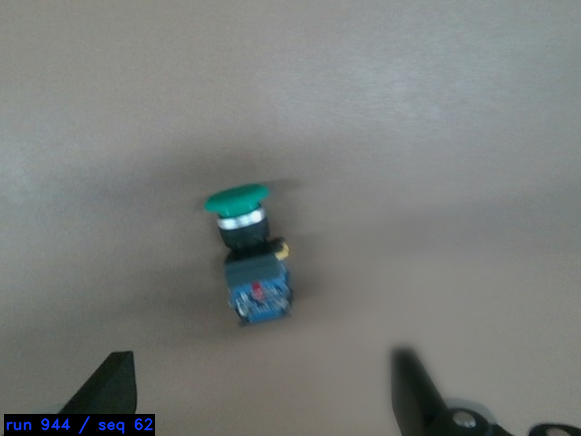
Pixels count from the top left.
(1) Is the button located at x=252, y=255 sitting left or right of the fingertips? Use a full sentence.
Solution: To bring the tool in line with the button located at x=252, y=255, nudge it left.
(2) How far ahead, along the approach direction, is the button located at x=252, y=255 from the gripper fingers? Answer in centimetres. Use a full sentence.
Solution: The approach-axis offset between the TCP and the button located at x=252, y=255 is 10 cm.
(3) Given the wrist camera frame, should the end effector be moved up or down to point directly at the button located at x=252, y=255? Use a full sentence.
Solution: To line up on the button located at x=252, y=255, the camera view shows the gripper should go up.
